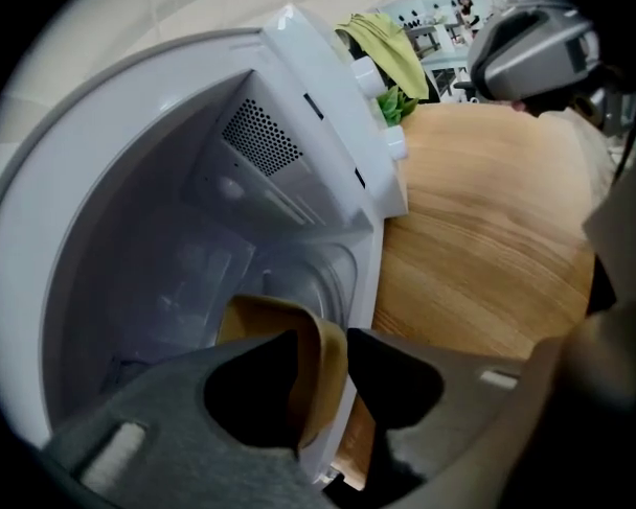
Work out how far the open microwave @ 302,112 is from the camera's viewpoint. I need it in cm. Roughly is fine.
9 cm, roughly.
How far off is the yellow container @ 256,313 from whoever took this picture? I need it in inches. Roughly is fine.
That's 6 in.
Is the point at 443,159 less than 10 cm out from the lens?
No.
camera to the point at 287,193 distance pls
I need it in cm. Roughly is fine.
Its depth is about 16 cm.
